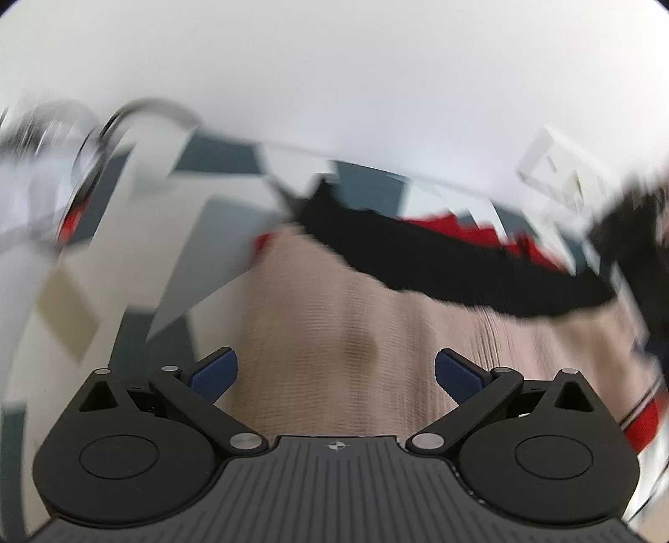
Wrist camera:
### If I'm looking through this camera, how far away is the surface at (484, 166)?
0.412 meters

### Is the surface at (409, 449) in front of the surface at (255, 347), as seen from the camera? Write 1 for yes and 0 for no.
1

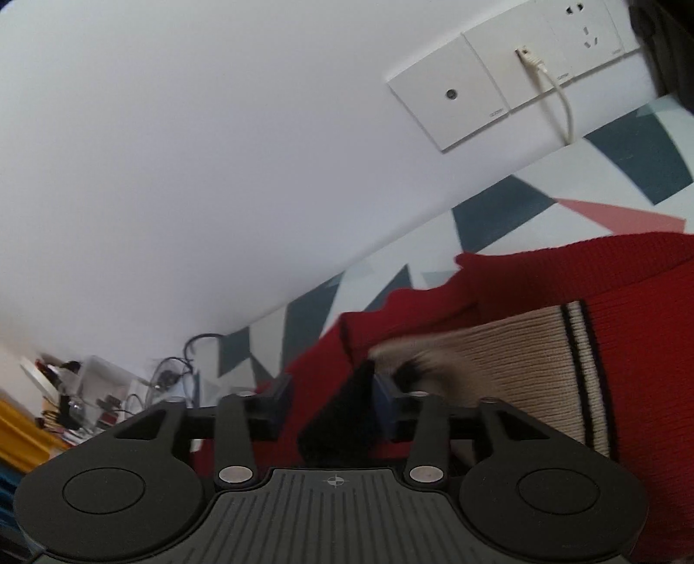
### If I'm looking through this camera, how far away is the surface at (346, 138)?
0.285 meters

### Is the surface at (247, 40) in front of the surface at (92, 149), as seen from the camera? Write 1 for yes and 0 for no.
1

